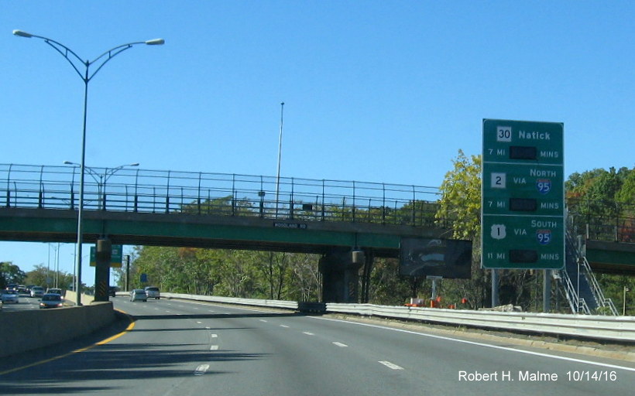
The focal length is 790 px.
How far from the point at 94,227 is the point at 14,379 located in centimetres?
3524

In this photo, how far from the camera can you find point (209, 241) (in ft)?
176

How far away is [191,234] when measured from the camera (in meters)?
49.2

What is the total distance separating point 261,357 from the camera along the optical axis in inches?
703

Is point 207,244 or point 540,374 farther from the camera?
point 207,244

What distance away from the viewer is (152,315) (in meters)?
48.2

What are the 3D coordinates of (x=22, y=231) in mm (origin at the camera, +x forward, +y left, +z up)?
(48094, 18062, -2060)

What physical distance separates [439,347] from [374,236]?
31.4m

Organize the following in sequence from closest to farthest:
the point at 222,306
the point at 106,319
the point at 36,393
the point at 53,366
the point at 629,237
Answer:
the point at 36,393 < the point at 53,366 < the point at 106,319 < the point at 629,237 < the point at 222,306

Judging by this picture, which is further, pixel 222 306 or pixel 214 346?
pixel 222 306

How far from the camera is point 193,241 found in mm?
54031

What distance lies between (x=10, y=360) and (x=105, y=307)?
1778cm

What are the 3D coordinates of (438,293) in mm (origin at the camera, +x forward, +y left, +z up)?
(75000, -11555, -9118)

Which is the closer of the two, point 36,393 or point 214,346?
point 36,393

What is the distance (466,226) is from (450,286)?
18757 mm

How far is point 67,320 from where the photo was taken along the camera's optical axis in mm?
25078

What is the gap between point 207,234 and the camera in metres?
49.5

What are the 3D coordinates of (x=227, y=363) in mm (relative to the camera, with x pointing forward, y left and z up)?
(16609, 1905, -3491)

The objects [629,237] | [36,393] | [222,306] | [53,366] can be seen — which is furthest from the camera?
[222,306]

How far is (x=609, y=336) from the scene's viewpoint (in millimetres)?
16953

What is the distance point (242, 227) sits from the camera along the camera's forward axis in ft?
164

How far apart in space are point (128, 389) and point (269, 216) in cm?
4049

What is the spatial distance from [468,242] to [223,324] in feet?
62.0
